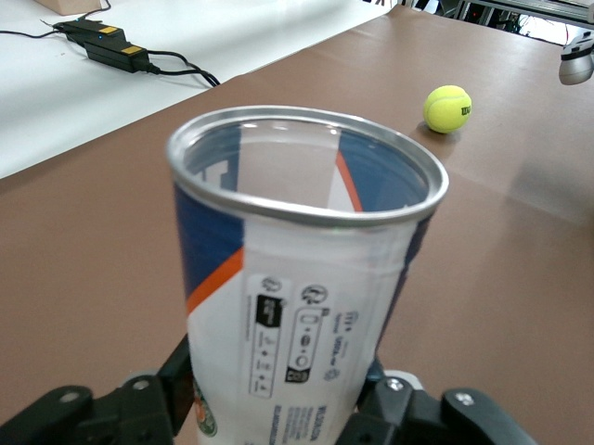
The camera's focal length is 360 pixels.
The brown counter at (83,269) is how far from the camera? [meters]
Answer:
Approximately 0.315 meters
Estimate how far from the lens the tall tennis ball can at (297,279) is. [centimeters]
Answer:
Approximately 8.4 centimeters
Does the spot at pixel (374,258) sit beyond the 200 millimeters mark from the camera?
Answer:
No
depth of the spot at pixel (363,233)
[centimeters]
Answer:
Approximately 8.1 centimeters
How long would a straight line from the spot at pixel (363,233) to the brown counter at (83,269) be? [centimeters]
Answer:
Approximately 31.3 centimeters
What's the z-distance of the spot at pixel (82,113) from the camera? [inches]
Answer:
Approximately 20.2 inches
